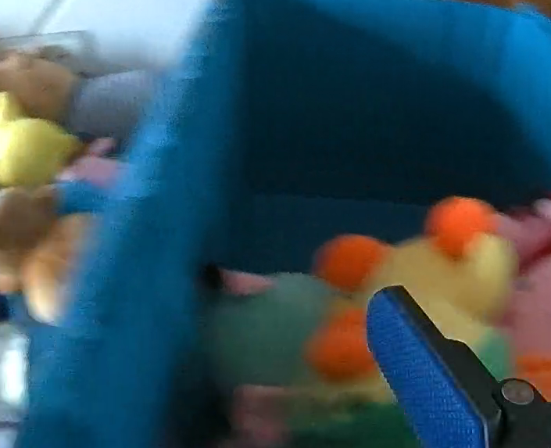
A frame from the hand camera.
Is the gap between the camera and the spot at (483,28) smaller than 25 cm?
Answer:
no
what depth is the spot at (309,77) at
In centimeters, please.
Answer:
57.1 cm
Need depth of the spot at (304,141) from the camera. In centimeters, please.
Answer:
62.4 cm
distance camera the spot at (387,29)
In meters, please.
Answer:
0.541 m
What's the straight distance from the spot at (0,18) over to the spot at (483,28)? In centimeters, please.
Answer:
76.0 cm
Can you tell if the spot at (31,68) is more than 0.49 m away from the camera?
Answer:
yes
